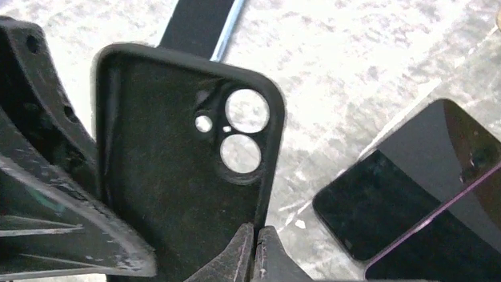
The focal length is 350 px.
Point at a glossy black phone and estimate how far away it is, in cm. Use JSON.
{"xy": [442, 150], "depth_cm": 28.0}
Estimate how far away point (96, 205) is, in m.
0.150
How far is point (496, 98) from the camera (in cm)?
28.9
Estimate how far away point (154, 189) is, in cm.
15.2
